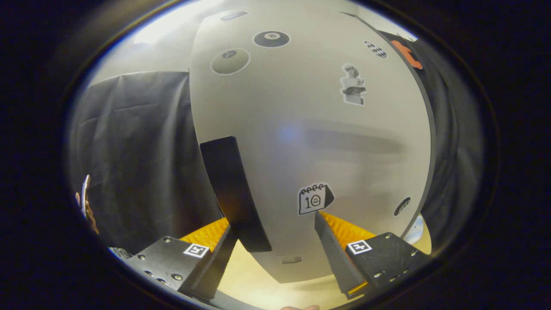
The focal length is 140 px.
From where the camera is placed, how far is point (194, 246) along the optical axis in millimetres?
70

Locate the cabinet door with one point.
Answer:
(310,137)

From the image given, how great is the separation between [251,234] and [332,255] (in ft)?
0.279

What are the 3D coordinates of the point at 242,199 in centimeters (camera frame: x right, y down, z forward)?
(-3.2, 3.9, 11.7)

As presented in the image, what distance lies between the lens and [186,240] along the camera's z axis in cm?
7.8

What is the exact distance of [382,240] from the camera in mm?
66

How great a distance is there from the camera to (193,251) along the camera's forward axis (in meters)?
0.063

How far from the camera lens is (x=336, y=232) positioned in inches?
3.95

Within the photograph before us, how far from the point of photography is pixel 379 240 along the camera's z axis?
67 mm

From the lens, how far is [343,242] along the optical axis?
0.083 m

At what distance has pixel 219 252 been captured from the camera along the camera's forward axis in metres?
0.078

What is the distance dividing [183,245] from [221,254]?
0.031m

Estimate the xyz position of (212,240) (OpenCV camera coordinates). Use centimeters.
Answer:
(-5.4, 7.5, 8.9)
